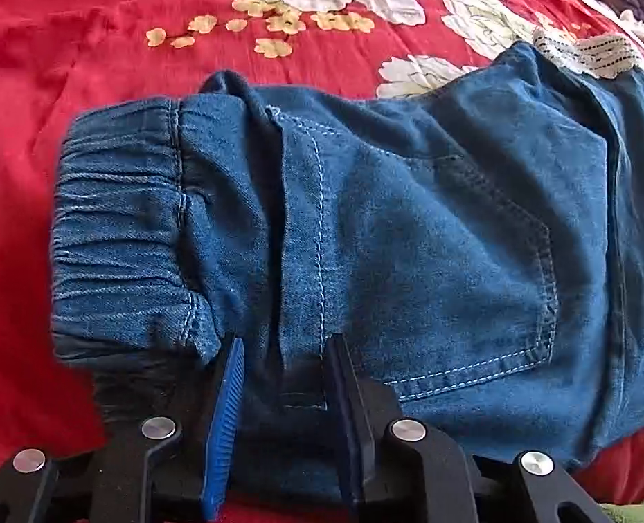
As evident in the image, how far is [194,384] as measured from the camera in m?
0.091

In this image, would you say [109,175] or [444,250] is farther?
[444,250]

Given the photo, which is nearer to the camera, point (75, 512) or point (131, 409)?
point (75, 512)

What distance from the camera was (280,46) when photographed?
0.771ft

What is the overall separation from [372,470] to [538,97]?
0.234m

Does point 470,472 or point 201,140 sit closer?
point 470,472

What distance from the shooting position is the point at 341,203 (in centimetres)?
13.5

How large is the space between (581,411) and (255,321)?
5.02 inches

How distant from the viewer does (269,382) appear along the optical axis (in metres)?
0.112

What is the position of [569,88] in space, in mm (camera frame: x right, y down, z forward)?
(164, -109, 227)

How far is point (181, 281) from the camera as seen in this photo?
10.5 cm

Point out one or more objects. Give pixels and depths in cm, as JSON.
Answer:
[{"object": "red flowered bedspread", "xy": [59, 97], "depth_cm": 18.6}]

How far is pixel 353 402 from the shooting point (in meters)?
0.088

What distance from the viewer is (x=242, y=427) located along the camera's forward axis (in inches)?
4.36

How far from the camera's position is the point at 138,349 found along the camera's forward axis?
0.095 m

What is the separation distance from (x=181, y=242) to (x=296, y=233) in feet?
0.109

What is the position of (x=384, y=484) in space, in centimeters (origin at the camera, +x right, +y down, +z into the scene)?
(1.2, 4.0, 6.8)

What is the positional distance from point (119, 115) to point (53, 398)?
0.309 feet
